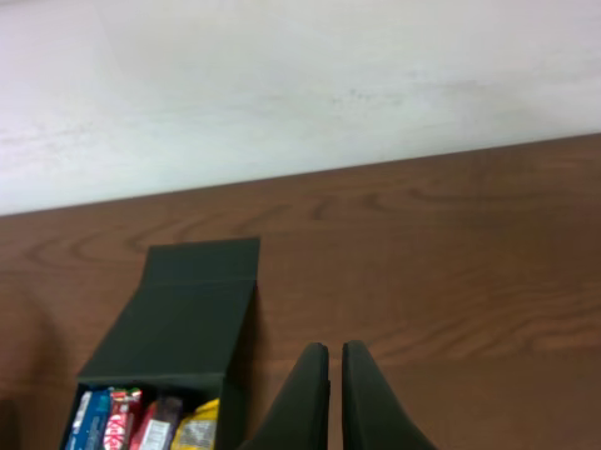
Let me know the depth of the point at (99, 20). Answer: 56.3 cm
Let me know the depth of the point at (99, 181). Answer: 79.9 cm
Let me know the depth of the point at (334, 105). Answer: 65.2 cm
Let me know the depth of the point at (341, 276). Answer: 62.1 cm
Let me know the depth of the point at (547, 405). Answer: 46.8 cm
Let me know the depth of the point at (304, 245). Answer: 66.6 cm
